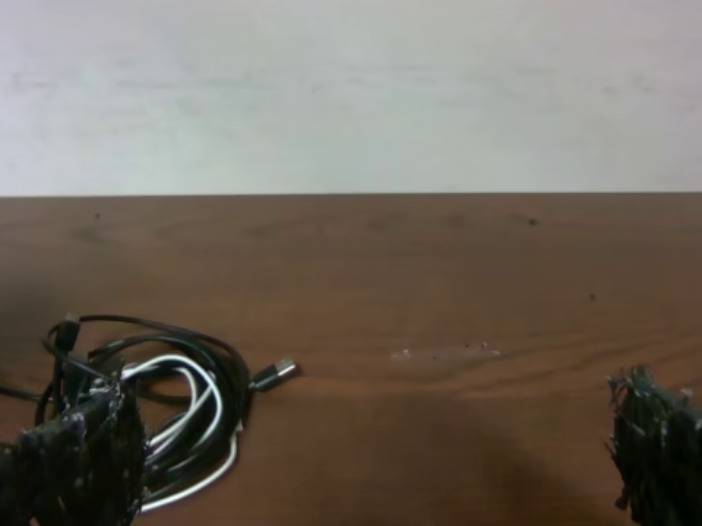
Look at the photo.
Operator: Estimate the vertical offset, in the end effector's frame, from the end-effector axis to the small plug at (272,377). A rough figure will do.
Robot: You'd move 14 cm down.
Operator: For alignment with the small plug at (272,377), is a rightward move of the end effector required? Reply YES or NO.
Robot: NO.
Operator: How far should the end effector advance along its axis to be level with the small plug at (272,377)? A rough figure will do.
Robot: That'd be 19 cm.
